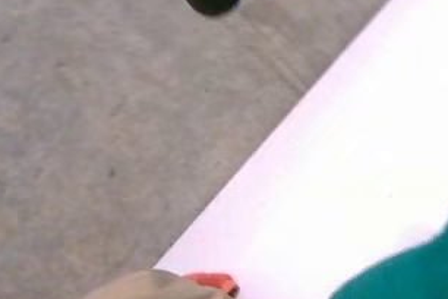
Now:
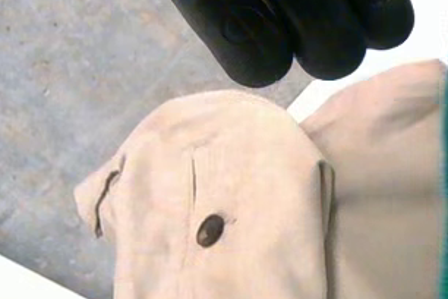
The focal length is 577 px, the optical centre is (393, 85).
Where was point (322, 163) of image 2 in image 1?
out of view
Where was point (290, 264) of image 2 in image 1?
out of view
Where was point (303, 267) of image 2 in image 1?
out of view
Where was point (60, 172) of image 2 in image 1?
out of view
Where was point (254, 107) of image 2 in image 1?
out of view
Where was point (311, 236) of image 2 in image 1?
out of view
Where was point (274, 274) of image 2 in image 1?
out of view
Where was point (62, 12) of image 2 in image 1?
out of view
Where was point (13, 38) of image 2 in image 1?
out of view
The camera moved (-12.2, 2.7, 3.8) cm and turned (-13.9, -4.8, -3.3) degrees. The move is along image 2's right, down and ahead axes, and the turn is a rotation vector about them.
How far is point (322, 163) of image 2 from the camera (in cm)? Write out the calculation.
In image 1: out of view, so can't triangulate
Depth ≈ 26.1 cm
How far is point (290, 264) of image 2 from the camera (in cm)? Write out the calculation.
In image 1: out of view, so can't triangulate
Depth ≈ 23.5 cm
